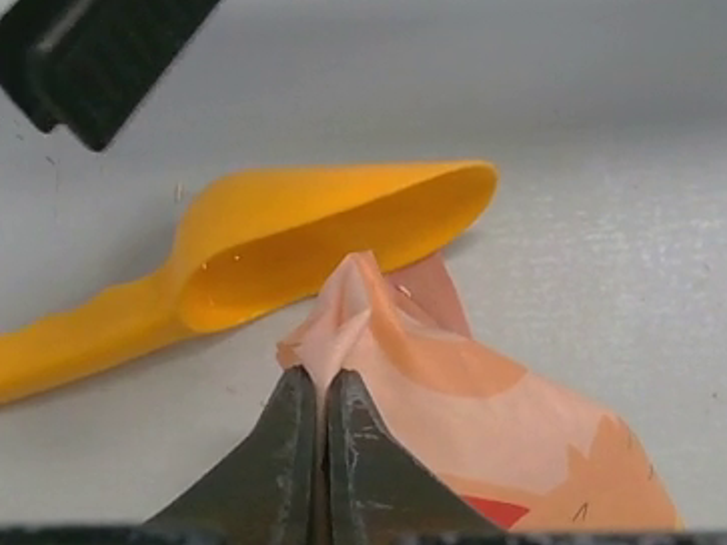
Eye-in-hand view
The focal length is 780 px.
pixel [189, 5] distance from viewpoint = 13.4 centimetres
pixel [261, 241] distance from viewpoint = 26.0 centimetres
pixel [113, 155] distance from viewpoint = 33.1 centimetres
